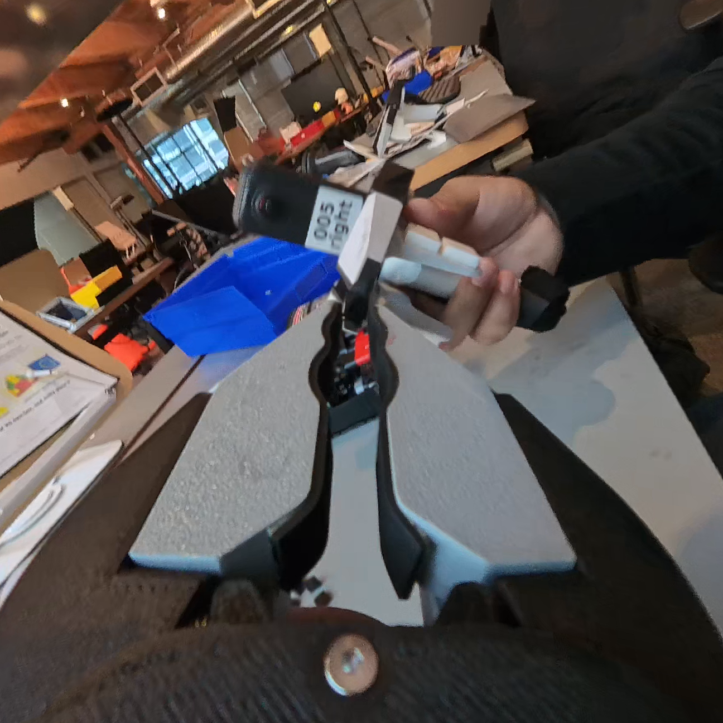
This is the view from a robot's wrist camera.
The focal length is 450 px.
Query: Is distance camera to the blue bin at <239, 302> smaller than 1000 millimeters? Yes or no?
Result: yes
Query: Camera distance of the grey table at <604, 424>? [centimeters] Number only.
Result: 25.4
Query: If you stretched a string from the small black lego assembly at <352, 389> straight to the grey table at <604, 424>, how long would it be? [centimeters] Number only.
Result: 18.9
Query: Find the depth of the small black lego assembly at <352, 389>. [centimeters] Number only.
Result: 37.6
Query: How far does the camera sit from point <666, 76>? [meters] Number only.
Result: 1.036
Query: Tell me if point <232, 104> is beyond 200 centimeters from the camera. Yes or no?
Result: yes
